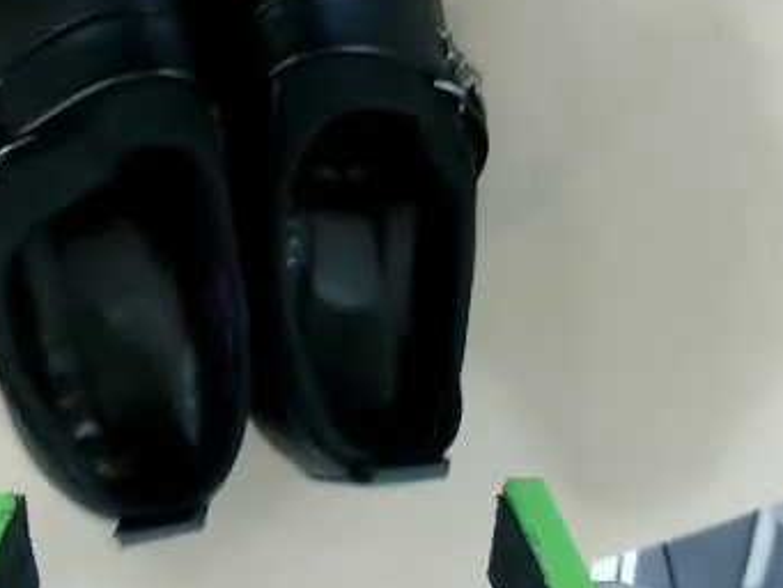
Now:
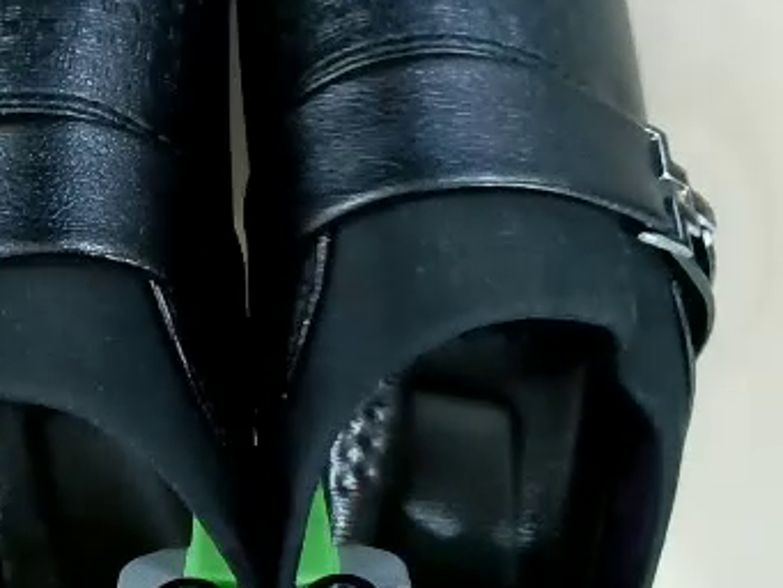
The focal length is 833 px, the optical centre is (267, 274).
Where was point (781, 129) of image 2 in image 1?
[610, 77]
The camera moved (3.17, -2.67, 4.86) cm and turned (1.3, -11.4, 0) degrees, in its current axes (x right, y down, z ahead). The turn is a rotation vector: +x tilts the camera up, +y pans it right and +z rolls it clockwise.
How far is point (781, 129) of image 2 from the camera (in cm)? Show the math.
In image 1: (610, 77)
Lens distortion: too large to triangulate
Depth by eye ~ 24.5 cm
